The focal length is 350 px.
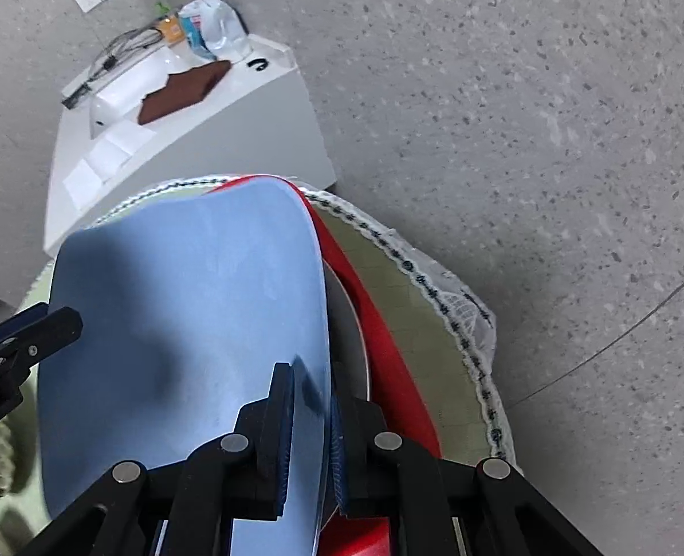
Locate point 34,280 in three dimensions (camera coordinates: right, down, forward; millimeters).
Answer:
(-1797, 1, 1498)

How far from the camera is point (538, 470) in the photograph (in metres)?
0.709

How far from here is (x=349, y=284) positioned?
162 mm

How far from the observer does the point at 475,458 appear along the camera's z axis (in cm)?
18.0

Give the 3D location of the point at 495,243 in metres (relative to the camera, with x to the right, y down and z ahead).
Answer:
(0.196, -0.044, 0.422)

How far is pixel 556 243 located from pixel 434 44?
8.88 inches

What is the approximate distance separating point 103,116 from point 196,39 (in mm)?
373

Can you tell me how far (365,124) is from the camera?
52.3 centimetres

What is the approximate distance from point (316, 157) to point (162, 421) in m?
0.684

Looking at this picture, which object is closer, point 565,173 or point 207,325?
point 207,325

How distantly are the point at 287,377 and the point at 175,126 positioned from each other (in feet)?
2.060

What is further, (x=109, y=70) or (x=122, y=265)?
(x=109, y=70)

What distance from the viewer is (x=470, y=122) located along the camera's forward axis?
318mm

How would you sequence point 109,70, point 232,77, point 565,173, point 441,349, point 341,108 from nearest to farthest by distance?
point 441,349, point 565,173, point 341,108, point 232,77, point 109,70

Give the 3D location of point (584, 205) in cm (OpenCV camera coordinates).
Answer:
(21.0, -6.2, 24.8)

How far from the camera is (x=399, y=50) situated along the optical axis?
1.066 ft

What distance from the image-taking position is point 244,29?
25.12 inches

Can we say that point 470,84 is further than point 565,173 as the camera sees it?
Yes

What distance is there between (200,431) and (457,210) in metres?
0.410

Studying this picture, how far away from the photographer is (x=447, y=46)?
0.871 ft

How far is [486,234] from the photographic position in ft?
1.397

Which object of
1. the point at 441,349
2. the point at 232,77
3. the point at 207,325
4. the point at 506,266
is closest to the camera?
the point at 207,325

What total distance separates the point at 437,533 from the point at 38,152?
1.878 m
